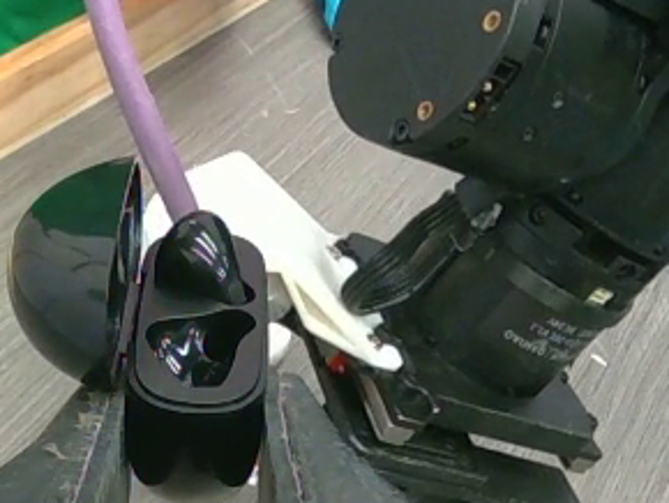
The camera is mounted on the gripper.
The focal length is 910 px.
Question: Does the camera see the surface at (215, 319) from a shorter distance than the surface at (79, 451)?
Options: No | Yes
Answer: No

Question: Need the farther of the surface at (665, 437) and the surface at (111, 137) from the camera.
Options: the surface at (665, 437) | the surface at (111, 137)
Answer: the surface at (111, 137)

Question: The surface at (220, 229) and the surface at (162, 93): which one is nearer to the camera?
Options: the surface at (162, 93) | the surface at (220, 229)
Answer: the surface at (220, 229)

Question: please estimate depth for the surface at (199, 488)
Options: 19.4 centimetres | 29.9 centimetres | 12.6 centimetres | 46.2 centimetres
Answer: 12.6 centimetres

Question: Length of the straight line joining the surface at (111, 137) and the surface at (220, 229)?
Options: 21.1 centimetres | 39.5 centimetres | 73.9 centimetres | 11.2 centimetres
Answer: 39.5 centimetres

